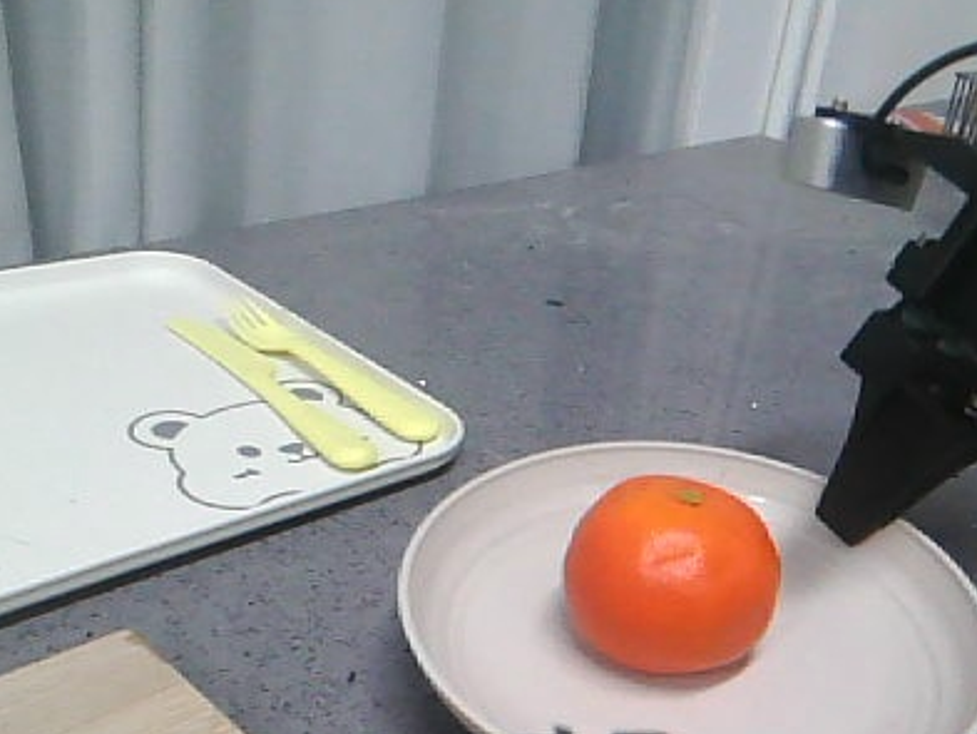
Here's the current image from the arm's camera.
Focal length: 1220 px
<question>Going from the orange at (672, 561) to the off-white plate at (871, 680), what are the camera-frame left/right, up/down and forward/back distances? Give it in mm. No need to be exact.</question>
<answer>72 mm right, 42 mm down and 32 mm forward</answer>
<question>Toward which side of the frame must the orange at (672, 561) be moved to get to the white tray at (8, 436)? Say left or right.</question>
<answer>left</answer>
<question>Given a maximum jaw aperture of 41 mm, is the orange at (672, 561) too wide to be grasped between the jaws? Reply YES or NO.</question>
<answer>YES</answer>
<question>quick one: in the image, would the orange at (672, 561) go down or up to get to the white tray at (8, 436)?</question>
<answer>up</answer>
